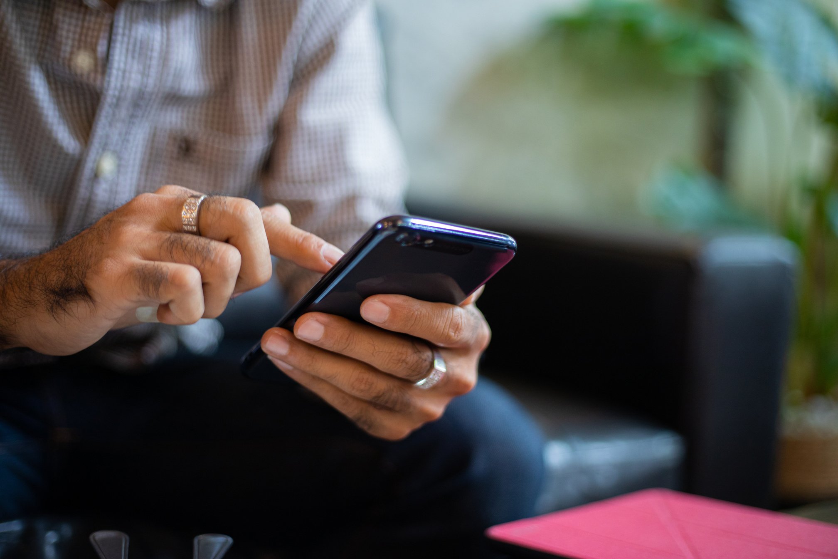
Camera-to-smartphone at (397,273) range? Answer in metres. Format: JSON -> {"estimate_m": 0.465}
